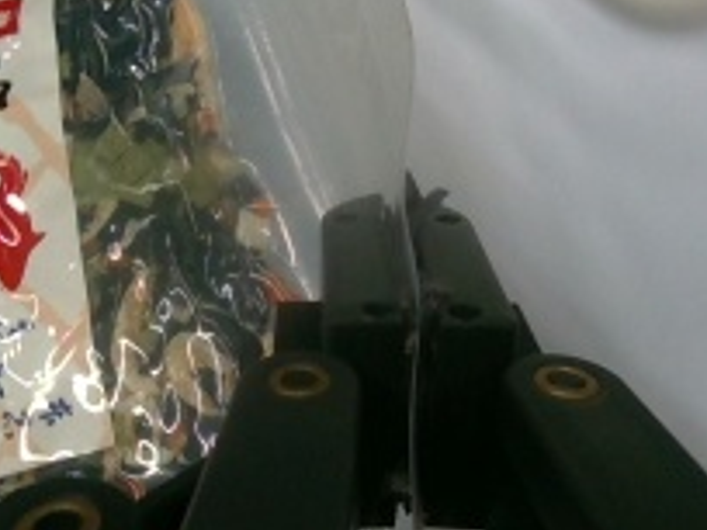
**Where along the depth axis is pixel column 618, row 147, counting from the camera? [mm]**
I'd estimate 161 millimeters.

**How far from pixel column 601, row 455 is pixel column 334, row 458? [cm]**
Just about 2.2 centimeters.

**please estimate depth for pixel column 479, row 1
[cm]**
17.6 centimeters.

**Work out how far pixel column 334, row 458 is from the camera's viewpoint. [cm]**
I'd say 6.3 centimeters.

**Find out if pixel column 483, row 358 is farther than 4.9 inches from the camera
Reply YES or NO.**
NO

